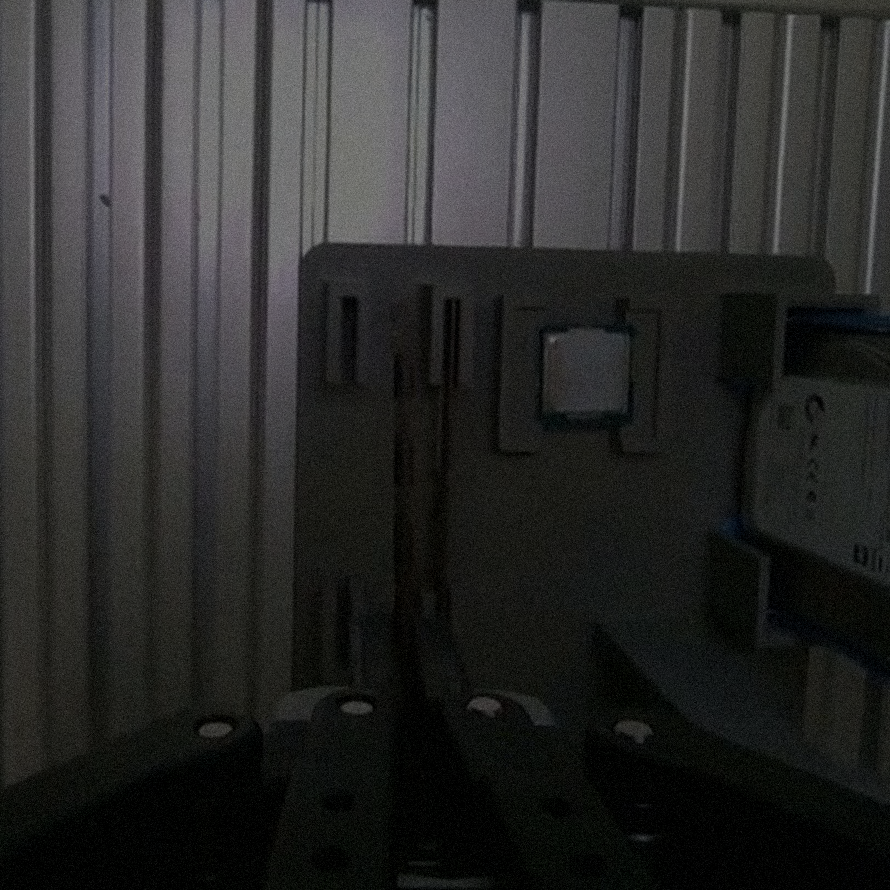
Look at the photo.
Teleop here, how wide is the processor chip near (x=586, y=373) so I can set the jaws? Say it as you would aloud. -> Thirty-three millimetres
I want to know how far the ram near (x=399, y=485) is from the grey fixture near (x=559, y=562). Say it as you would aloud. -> Sixty-nine millimetres
